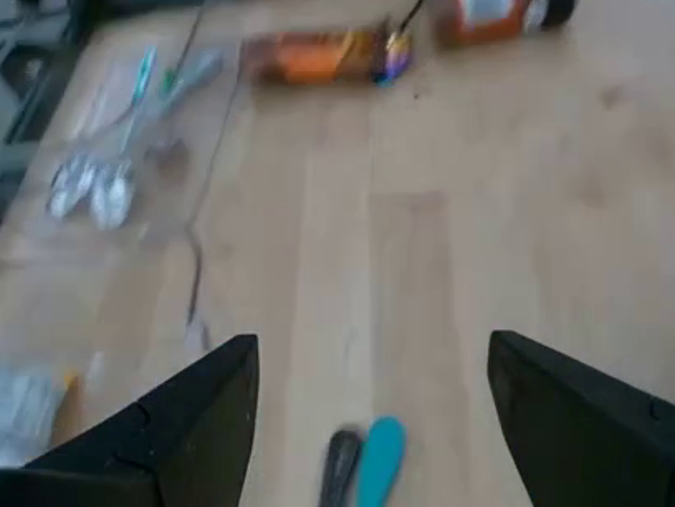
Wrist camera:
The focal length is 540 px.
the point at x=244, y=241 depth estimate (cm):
35.6
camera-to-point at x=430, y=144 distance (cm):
37.1
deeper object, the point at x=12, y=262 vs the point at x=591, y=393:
point at x=12, y=262
